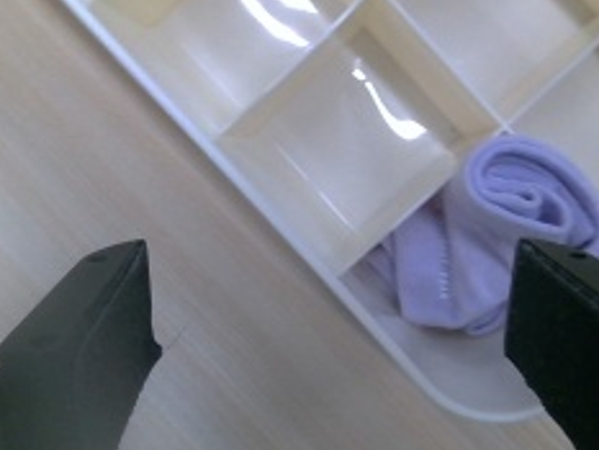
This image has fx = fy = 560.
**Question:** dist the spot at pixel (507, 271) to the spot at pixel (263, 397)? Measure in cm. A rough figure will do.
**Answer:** 11cm

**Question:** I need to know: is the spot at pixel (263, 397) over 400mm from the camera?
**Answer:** No

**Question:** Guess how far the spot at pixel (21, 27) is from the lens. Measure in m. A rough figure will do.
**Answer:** 0.22m

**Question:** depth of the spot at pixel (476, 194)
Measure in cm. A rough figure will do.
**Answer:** 15cm

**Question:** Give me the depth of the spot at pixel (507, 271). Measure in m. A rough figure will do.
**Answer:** 0.18m

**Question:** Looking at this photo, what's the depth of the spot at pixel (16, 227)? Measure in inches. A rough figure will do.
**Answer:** 9in

